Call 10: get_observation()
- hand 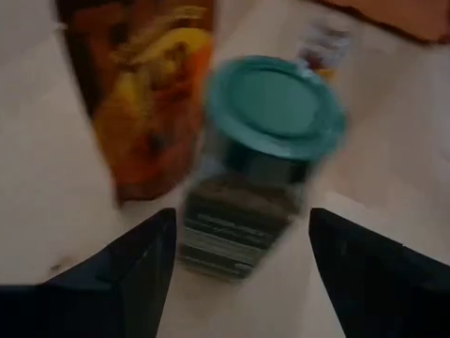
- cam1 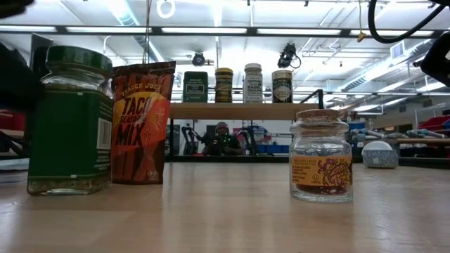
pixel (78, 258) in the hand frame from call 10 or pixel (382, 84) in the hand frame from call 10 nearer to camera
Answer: Pixel (78, 258) in the hand frame from call 10
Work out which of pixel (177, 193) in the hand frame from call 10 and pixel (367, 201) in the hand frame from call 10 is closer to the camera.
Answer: Pixel (177, 193) in the hand frame from call 10
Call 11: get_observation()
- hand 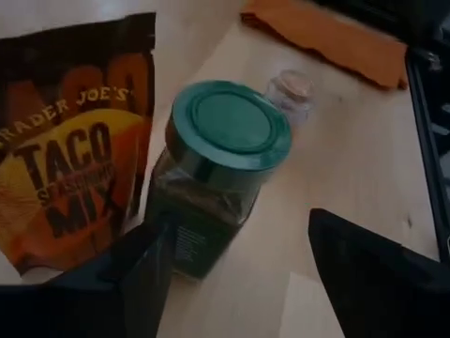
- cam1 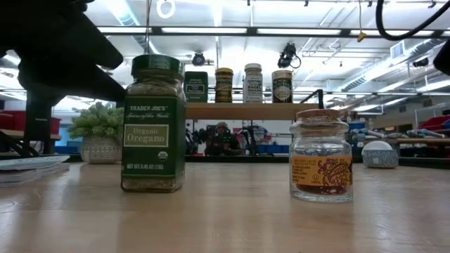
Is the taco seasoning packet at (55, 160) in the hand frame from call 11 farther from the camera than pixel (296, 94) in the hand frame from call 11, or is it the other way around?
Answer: Pixel (296, 94) in the hand frame from call 11
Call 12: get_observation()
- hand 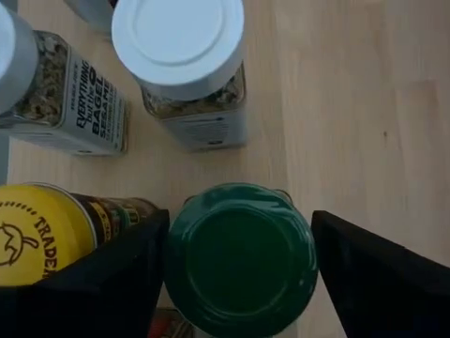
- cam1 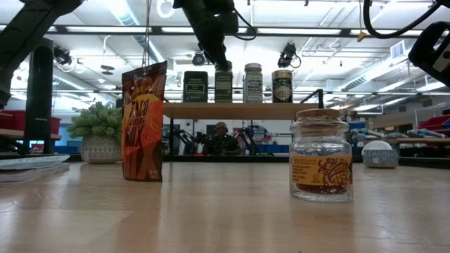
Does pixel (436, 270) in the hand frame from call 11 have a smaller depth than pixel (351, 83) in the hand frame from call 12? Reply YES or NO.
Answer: YES
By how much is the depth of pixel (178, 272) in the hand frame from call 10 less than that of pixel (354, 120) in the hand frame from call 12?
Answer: 17.3 cm
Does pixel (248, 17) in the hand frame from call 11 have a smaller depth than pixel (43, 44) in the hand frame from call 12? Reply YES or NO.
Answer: NO
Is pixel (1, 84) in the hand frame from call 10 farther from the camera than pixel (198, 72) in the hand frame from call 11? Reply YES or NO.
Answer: NO
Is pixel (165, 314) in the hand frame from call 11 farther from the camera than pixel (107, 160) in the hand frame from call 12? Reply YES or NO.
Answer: NO
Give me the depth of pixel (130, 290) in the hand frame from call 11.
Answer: About 6.3 cm
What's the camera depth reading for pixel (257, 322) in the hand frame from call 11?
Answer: About 18.9 cm
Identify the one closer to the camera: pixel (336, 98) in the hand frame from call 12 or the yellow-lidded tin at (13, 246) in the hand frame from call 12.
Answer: The yellow-lidded tin at (13, 246) in the hand frame from call 12
